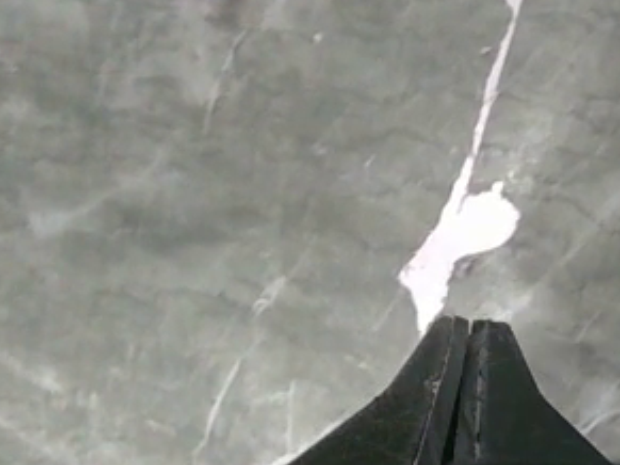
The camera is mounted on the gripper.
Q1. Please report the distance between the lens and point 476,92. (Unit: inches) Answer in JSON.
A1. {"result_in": 6.3}

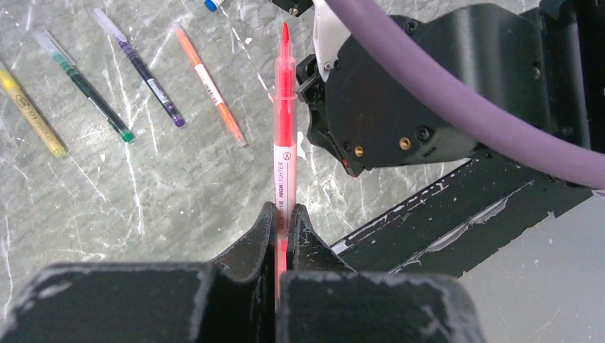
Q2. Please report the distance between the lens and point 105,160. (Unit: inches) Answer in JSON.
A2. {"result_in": 13.0}

